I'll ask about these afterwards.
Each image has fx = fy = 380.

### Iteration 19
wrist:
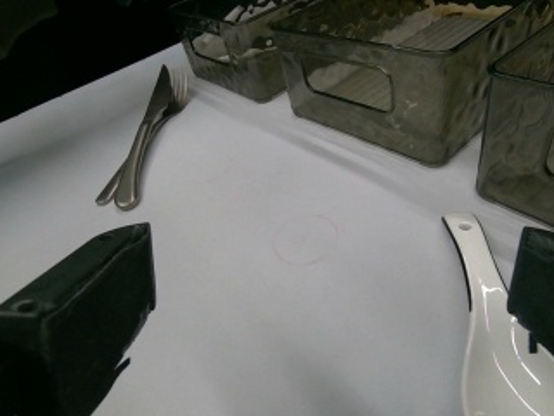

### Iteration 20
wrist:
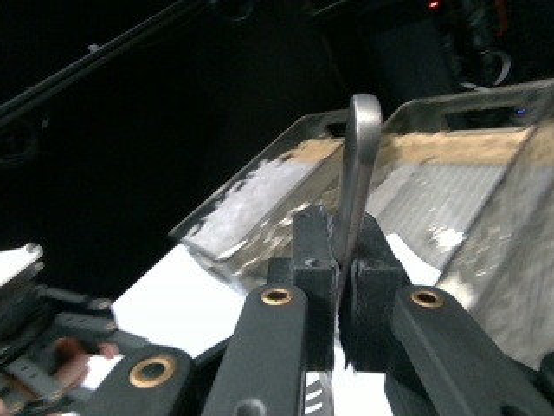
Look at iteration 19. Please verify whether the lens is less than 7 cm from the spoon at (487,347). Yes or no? No
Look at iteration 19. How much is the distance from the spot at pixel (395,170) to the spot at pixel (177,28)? ~31.3 cm
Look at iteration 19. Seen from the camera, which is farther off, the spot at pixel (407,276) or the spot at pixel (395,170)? The spot at pixel (395,170)
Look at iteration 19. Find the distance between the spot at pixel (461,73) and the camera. ~20.6 cm
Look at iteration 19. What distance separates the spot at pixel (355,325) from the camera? ~17.8 cm
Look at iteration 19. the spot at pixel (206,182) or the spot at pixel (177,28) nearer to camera The spot at pixel (206,182)
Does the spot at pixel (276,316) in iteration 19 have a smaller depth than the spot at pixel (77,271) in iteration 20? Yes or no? Yes
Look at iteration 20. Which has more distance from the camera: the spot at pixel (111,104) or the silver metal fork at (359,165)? The spot at pixel (111,104)
